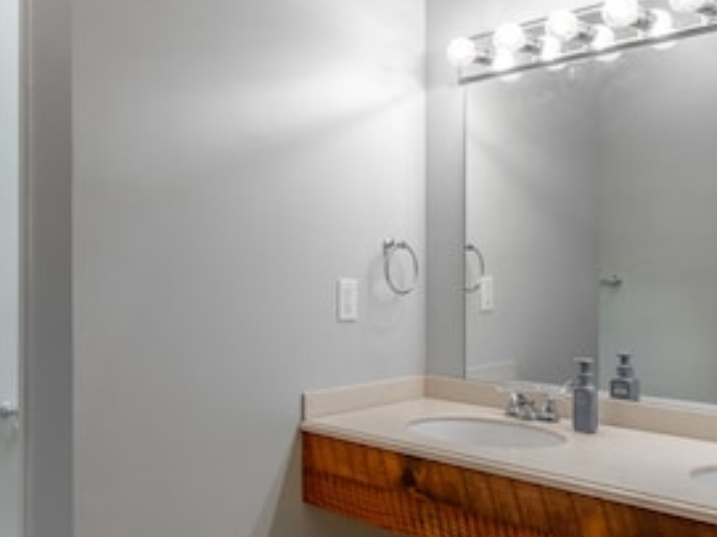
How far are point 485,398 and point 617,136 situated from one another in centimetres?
81

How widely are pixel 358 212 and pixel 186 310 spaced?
0.67m

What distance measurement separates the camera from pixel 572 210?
2189mm

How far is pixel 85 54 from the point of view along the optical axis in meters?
1.52

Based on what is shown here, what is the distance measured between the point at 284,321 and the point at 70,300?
0.61m

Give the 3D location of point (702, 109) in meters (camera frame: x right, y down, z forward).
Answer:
(0.82, -0.39, 1.98)

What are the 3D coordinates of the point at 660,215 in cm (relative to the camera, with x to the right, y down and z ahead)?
(75, -13, 205)

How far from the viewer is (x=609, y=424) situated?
2.07 metres

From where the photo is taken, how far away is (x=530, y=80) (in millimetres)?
2232

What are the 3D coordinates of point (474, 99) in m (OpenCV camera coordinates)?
(0.33, -0.51, 2.32)

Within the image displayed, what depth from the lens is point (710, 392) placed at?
194cm

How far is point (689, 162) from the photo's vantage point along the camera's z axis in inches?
78.8

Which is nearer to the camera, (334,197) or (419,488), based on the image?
(419,488)

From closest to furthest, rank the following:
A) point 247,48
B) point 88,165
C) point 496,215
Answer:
point 88,165
point 247,48
point 496,215

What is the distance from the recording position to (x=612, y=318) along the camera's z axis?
82.4 inches

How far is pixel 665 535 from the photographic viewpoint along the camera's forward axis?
1.45 meters

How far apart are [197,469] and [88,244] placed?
1.97ft

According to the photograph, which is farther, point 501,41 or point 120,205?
point 501,41

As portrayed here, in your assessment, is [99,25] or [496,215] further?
[496,215]

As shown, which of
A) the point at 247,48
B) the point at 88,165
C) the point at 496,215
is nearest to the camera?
the point at 88,165

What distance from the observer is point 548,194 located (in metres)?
2.24

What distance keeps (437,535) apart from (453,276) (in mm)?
852

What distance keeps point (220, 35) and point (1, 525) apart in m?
1.94
